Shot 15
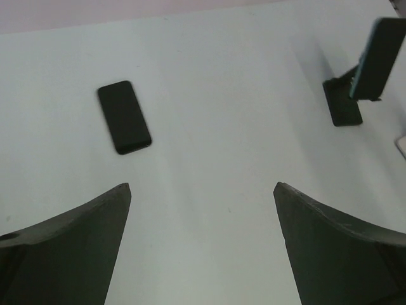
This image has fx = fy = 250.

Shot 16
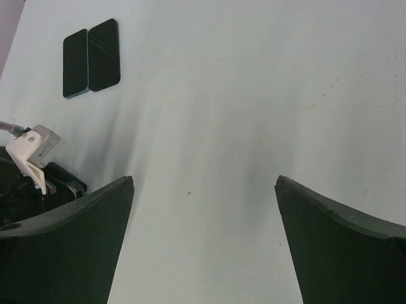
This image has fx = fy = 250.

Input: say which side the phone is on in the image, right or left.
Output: left
